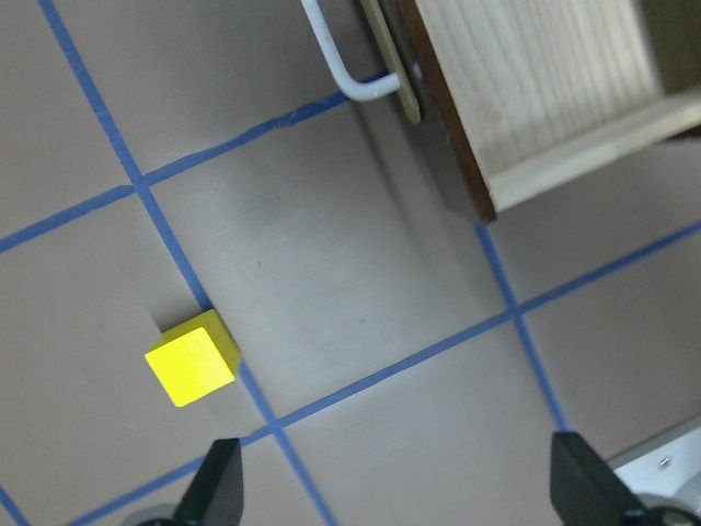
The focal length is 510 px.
- Please determine how far apart the spot at pixel <585, 326> and the spot at pixel <501, 429> are. (Unit: meters)
- 0.125 meters
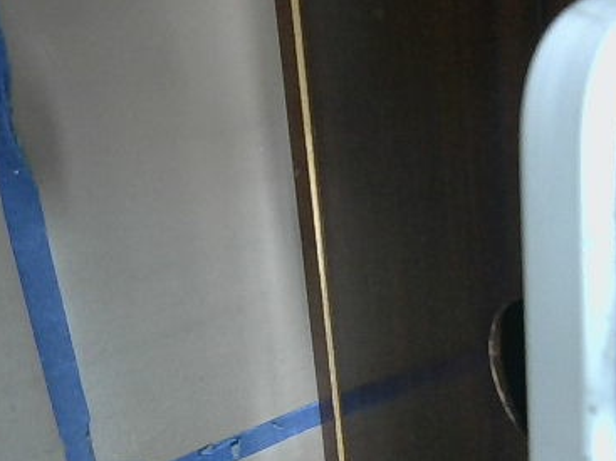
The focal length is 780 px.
- Please determine how far apart the spot at pixel <111, 29> and the spot at pixel <331, 155> are. (Unit: meters)
- 0.074 meters
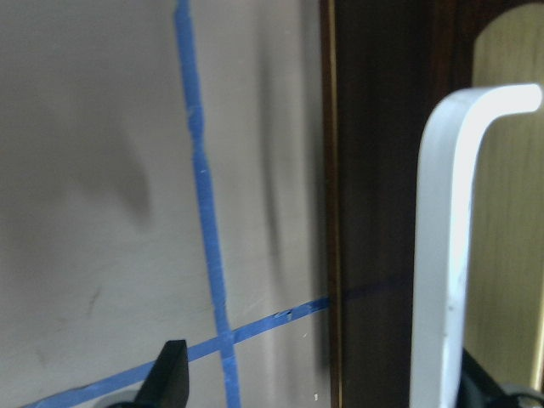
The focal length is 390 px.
- Please determine how far apart the spot at pixel <133, 36> and the spot at pixel <450, 99> are. (Unit: meters)
- 0.154 meters
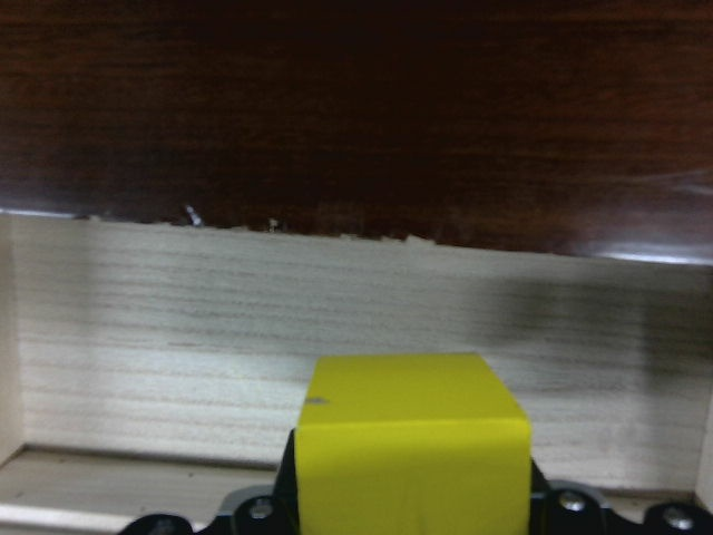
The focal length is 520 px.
- Please determine how far apart the spot at pixel <443, 166> and the spot at pixel <334, 416> are. (Unit: meters)
- 0.063 meters
